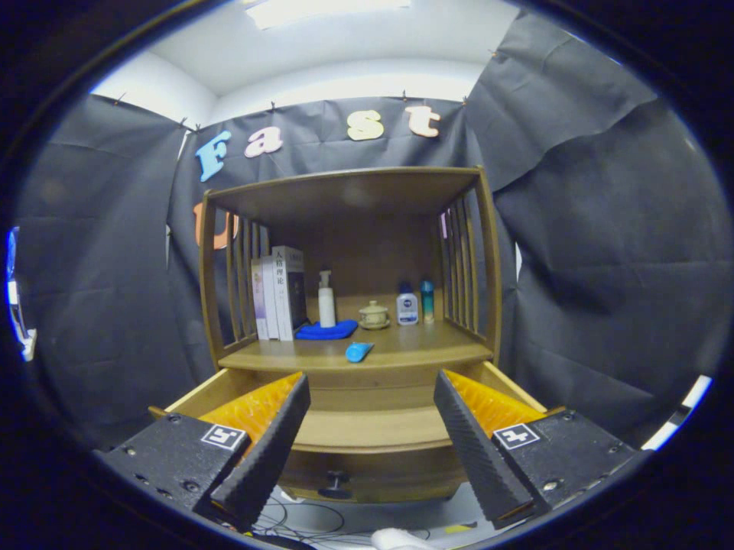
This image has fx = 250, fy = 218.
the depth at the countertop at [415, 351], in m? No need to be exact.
The camera sees the countertop at [415, 351] at a depth of 0.45 metres.
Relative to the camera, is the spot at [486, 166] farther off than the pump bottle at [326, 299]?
Yes.
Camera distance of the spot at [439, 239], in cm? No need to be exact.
The spot at [439, 239] is at a depth of 71 centimetres.
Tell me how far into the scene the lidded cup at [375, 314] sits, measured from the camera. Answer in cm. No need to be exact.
Seen from the camera, the lidded cup at [375, 314] lies at a depth of 66 centimetres.
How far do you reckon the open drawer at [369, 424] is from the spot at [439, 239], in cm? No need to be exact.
distance from the open drawer at [369, 424] to the spot at [439, 239] is roughly 60 centimetres
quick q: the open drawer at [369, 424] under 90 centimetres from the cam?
Yes.
